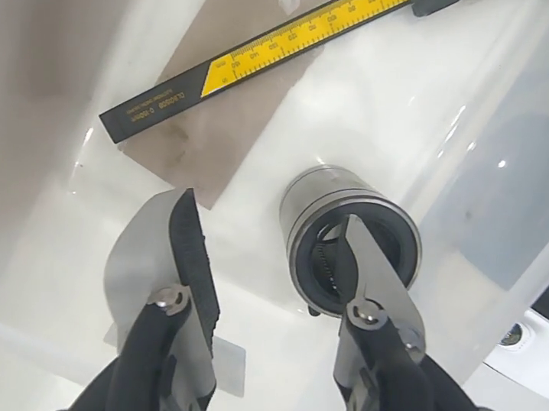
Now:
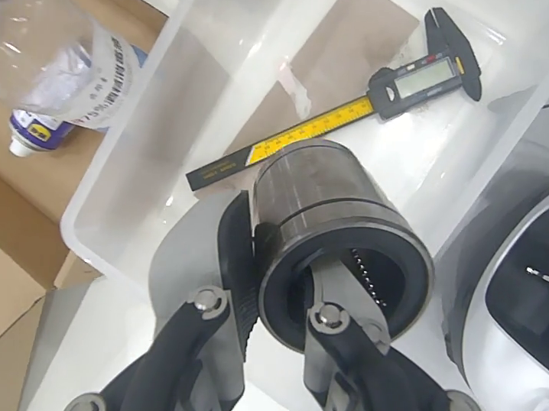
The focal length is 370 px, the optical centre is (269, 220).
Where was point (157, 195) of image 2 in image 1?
[55, 154]
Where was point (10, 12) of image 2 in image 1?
out of view
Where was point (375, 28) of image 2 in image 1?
out of view
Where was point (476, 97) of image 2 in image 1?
out of view
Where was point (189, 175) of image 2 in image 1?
[105, 116]
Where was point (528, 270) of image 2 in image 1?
hidden
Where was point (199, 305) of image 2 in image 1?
moved
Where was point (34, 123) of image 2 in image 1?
out of view
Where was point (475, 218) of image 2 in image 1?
hidden
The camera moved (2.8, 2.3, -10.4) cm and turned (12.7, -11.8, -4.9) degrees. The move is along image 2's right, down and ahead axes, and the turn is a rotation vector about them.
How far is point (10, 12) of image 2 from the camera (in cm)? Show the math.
Same point in image 1: out of view, so can't triangulate
Estimated depth ≈ 16.4 cm
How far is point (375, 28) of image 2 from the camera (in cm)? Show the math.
Same point in image 1: out of view, so can't triangulate
Estimated depth ≈ 27.5 cm
